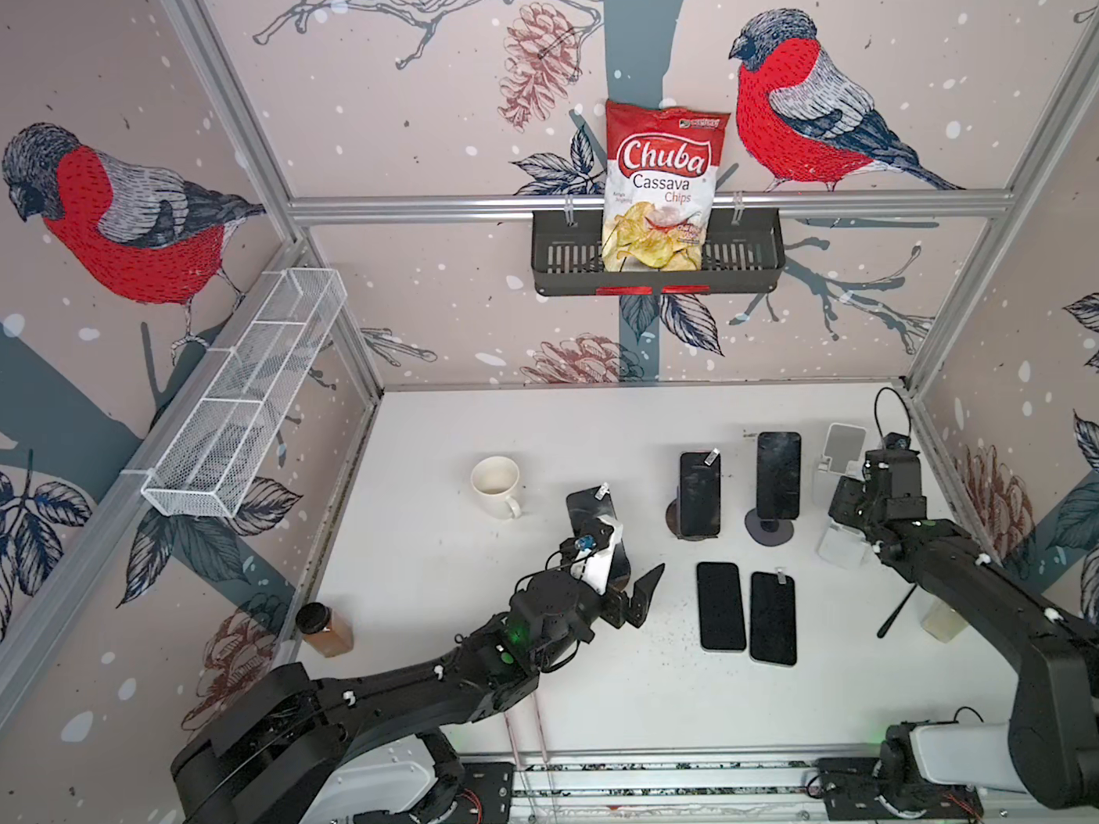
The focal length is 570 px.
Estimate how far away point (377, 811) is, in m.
0.728
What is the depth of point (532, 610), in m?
0.601
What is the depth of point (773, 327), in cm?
118.1
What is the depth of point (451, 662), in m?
0.584
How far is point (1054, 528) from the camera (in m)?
0.879
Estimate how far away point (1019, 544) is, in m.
0.962
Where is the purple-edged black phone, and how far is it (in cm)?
(699, 484), 95.7 cm
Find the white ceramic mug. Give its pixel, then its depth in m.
(495, 478), 1.002 m
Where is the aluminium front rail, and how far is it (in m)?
(779, 795), 0.757 m
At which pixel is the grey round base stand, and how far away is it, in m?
(771, 532), 1.004 m
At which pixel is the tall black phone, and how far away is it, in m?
(778, 485), 0.943 m
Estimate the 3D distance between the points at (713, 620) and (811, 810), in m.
0.269
